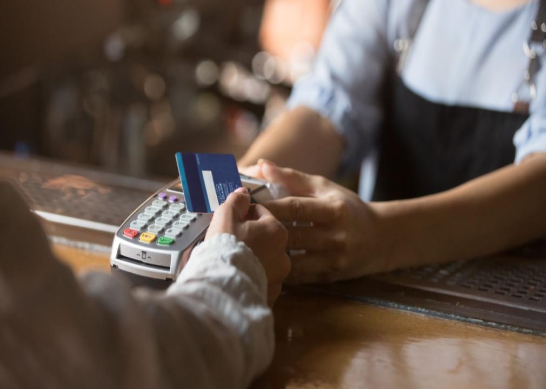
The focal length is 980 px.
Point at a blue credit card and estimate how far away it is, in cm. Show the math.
Pixel: (207, 179)
Endpoints: (186, 206), (227, 154)
Apparent size = sqrt((227 - 186)^2 + (206 - 154)^2) = 66 px
Physical size: about 6.7 cm
Distance = focal length * physical size / apparent size = 980 * 6.7 / 66 = 99.5 cm
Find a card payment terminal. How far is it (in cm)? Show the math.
Pixel: (167, 233)
Endpoints: (111, 268), (259, 179)
Apparent size = sqrt((259 - 111)^2 + (268 - 179)^2) = 173 px
Physical size: about 16.9 cm
Distance = focal length * physical size / apparent size = 980 * 16.9 / 173 = 95.7 cm
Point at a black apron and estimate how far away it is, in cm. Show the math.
Pixel: (439, 145)
Endpoints: (379, 158), (526, 119)
Apparent size = sqrt((526 - 379)^2 + (158 - 119)^2) = 152 px
Physical size: about 21.9 cm
Distance = focal length * physical size / apparent size = 980 * 21.9 / 152 = 141.2 cm
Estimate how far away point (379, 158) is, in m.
1.513
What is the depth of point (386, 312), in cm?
100.5
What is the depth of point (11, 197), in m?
0.771
